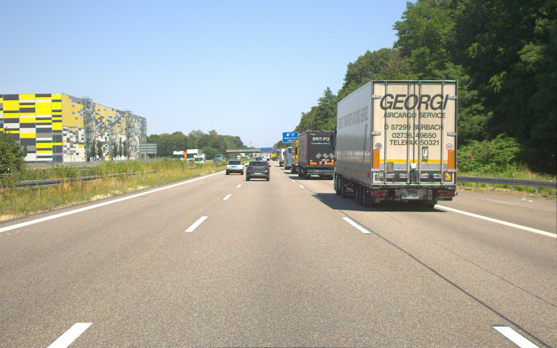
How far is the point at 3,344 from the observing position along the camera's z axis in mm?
8069

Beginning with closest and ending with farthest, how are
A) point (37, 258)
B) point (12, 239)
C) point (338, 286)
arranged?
point (338, 286) → point (37, 258) → point (12, 239)

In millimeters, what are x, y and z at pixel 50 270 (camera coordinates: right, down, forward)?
(-3044, 1334, 13375)

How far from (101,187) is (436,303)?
33791mm

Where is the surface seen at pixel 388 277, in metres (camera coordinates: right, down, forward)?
(1.43, 1.37, 12.75)

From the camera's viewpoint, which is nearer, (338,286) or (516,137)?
(338,286)

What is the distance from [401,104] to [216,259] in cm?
1499

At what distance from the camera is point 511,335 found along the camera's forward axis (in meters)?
8.59

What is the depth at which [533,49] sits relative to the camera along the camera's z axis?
7985 cm

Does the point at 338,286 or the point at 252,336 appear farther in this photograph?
the point at 338,286

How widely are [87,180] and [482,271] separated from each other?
87.6 feet

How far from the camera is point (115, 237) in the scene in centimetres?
1871

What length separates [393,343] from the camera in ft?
27.3

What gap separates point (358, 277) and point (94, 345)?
5.38 m

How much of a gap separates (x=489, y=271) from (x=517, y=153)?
6559cm

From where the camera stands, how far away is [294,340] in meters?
8.24

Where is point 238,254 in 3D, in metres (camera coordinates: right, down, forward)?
(-0.60, 1.32, 15.61)

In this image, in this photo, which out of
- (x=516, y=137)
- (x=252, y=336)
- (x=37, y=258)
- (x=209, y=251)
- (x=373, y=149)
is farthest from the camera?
(x=516, y=137)

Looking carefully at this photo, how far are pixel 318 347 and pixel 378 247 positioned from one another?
30.8 feet

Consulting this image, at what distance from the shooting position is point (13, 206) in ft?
89.9

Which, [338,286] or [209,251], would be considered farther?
[209,251]

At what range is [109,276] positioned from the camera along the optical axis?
41.5ft

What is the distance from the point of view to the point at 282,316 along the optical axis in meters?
9.55
